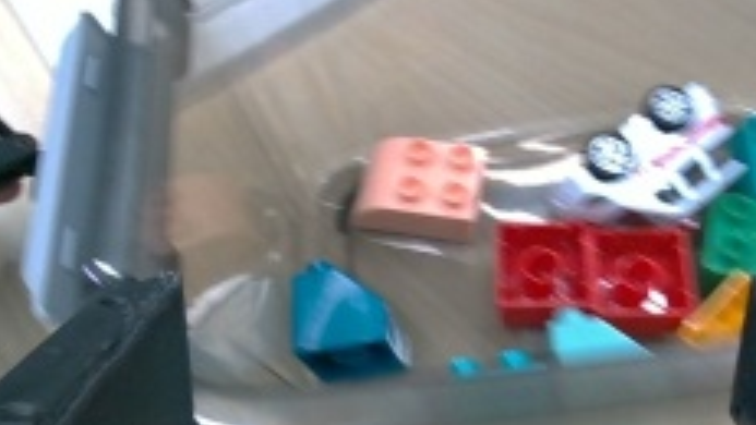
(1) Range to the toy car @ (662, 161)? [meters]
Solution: The toy car @ (662, 161) sits about 0.236 m away.
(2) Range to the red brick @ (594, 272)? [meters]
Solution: The red brick @ (594, 272) sits about 0.237 m away.
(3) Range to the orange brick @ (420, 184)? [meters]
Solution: The orange brick @ (420, 184) sits about 0.266 m away.
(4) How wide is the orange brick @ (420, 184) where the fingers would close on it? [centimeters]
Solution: That'd be about 4.5 cm.
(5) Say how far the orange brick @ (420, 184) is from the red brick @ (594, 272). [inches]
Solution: Estimated: 2.8 in.
